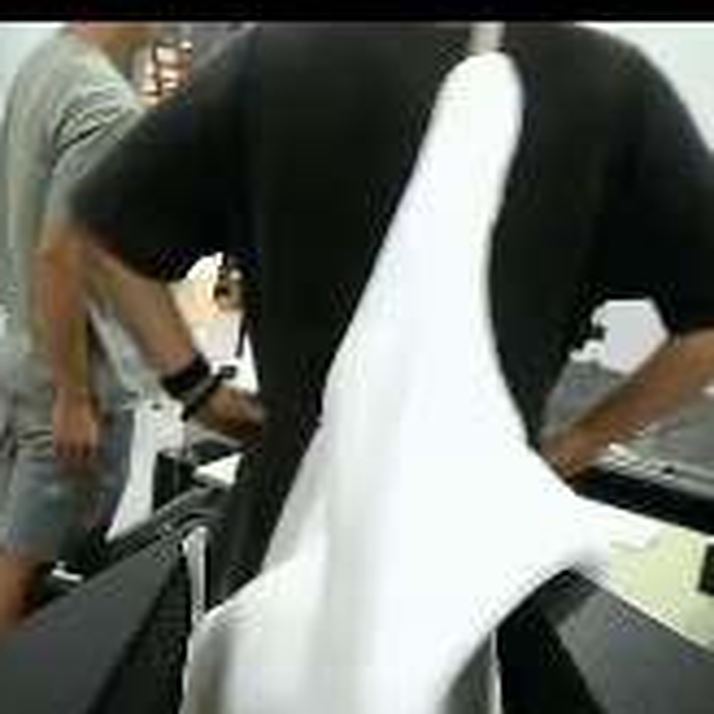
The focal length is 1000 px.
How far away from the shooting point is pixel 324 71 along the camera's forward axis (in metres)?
0.85

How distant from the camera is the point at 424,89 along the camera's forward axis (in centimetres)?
84.3

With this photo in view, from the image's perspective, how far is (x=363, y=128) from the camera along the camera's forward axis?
841 mm

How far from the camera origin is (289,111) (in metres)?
0.85

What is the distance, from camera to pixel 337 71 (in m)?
0.85

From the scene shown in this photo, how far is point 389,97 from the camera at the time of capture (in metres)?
0.84
